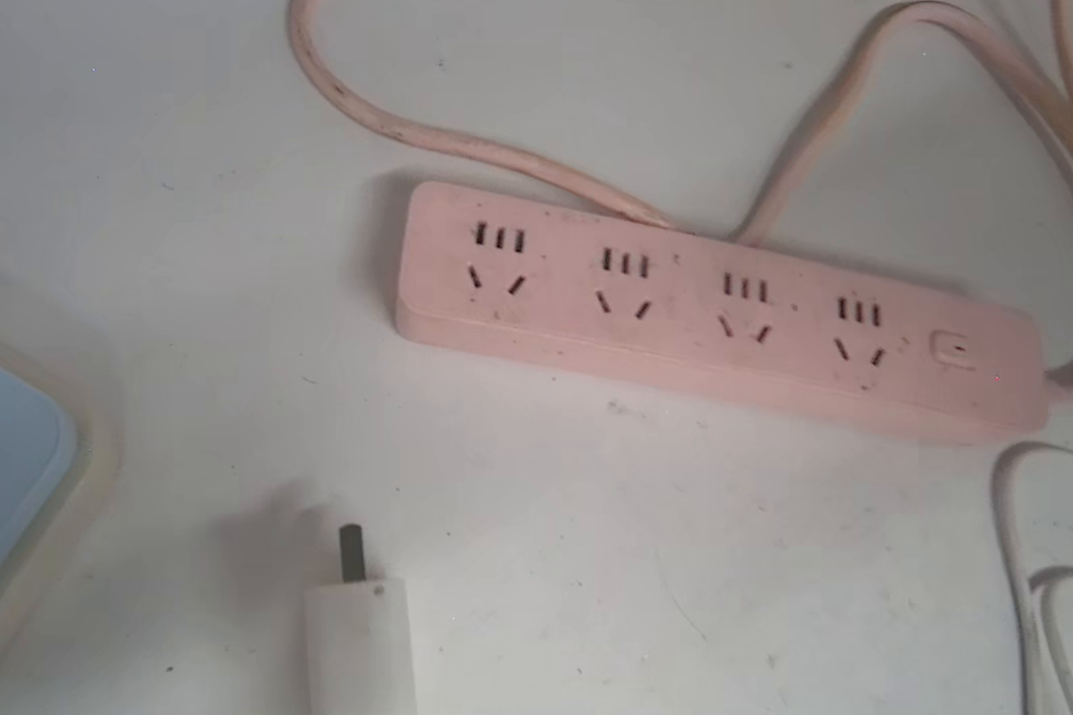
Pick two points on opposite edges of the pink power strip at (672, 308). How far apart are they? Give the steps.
Real size ≈ 22.9 cm
Edge pixels: (402, 256), (1045, 381)
Size in pixels = √((1045 - 402)² + (381 - 256)²) = 655 px
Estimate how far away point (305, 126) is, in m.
0.245
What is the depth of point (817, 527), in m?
0.245
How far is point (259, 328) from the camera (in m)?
0.226
